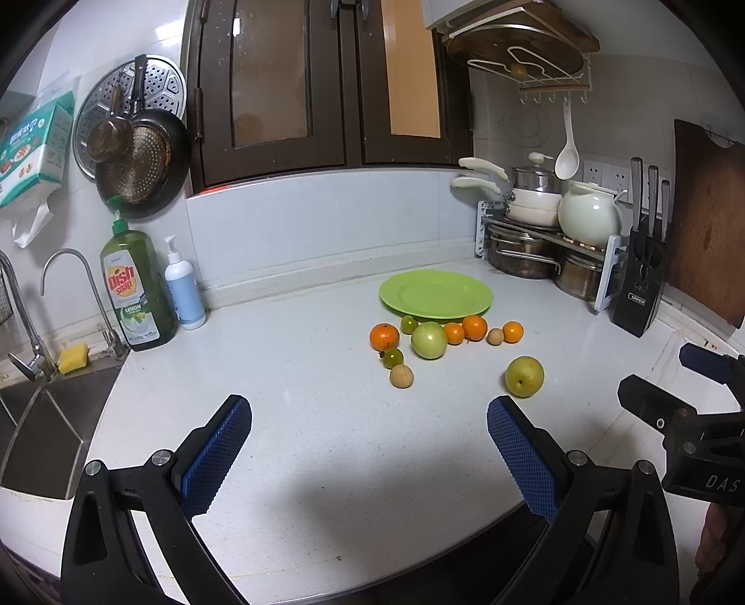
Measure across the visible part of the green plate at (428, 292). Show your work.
Physical span ≈ 21.9 cm
Edge pixels: (379, 290), (493, 298)
Span in pixels = √((493 − 379)² + (298 − 290)²) = 114 px
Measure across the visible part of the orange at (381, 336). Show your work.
Physical span ≈ 4.2 cm
Edge pixels: (369, 341), (398, 331)
Span in pixels = √((398 − 369)² + (341 − 331)²) = 31 px
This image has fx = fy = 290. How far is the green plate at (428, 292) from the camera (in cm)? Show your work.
Depth = focal length × physical span / span in pixels = 290 × 21.9 / 114 = 55.7 cm
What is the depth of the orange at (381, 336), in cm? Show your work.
Depth = focal length × physical span / span in pixels = 290 × 4.2 / 31 = 39.3 cm
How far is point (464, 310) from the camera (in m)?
0.48
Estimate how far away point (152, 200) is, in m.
0.39
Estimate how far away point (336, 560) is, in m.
0.16
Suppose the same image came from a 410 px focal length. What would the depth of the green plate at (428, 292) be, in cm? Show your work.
Depth = focal length × physical span / span in pixels = 410 × 21.9 / 114 = 78.8 cm
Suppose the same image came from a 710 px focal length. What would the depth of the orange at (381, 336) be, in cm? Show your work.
Depth = focal length × physical span / span in pixels = 710 × 4.2 / 31 = 96.2 cm
